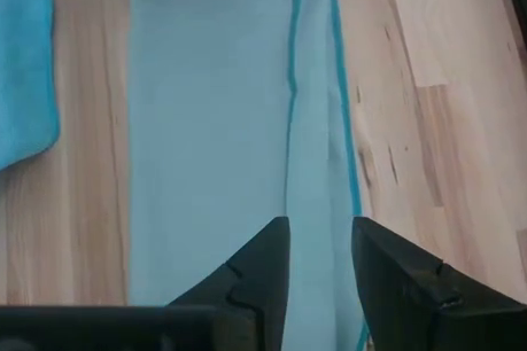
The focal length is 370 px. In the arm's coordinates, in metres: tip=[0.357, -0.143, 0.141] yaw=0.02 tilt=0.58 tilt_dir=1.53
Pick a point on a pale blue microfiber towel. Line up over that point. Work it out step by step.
Pale blue microfiber towel: at (241, 140)
Where the gripper would land: (292, 240)
Gap right in the picture ≈ -0.037 m
Gap up in the picture ≈ 0.071 m
Picture right, in the arm's axes = (cos(yaw), sin(yaw)) = (cos(0.02), sin(0.02)) = (1.000, 0.020)
Picture up, in the arm's axes = (-sin(yaw), cos(yaw)) = (-0.020, 1.000)
Move = gap right · picture right + gap up · picture up = -0.037 · (1.000, 0.020) + 0.071 · (-0.020, 1.000) = (-0.038, 0.070) m
Goal = tip + move = (0.357, -0.143) + (-0.038, 0.070) = (0.319, -0.073) m
Length of the move = √((-0.038)² + 0.070²) = 0.080 m
Lined up to begin with (within 0.02 m)? 0.080 ≥ 0.02, so no
